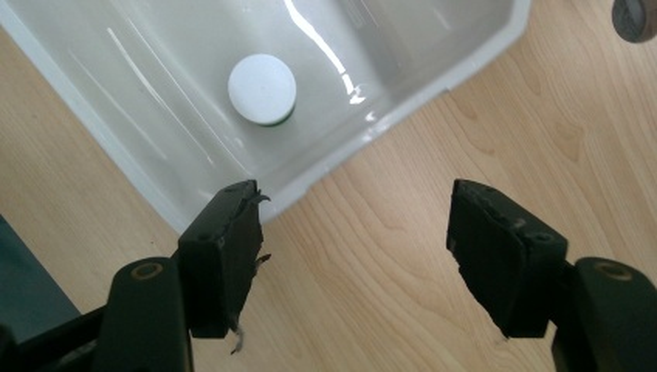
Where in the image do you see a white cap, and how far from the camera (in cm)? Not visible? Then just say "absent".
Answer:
(262, 87), 18.9 cm
